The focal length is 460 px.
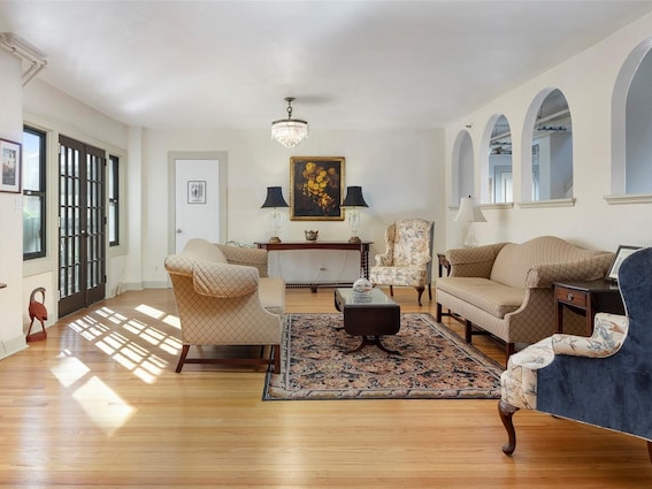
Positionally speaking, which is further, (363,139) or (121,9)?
(363,139)

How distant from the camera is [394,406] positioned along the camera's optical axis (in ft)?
8.71

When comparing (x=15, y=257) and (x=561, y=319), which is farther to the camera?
(x=15, y=257)

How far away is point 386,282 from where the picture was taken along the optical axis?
233 inches

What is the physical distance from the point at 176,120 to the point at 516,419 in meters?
5.66

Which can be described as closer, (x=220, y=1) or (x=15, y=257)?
(x=220, y=1)

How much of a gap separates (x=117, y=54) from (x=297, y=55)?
150cm

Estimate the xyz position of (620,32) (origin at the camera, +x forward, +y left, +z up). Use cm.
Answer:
(348, -219, 157)

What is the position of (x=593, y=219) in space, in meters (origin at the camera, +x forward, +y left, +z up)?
(3.83, -2.20, 0.21)

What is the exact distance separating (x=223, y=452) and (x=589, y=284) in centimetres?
239

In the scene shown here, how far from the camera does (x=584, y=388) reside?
190 cm

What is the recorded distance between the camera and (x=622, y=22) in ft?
11.0

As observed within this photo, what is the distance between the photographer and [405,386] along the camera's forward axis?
296 cm

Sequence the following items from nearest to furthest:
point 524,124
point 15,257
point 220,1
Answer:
point 220,1, point 15,257, point 524,124

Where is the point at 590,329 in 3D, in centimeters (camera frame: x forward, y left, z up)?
(269, -152, -49)

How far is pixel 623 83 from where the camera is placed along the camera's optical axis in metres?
3.52

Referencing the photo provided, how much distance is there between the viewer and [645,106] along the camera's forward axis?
3659mm

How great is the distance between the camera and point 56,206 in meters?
4.71

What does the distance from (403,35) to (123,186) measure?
487cm

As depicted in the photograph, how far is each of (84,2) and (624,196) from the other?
3.95 metres

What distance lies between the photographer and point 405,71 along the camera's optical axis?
437cm

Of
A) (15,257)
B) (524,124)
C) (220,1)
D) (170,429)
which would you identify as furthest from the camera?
(524,124)

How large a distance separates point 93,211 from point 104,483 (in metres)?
4.64
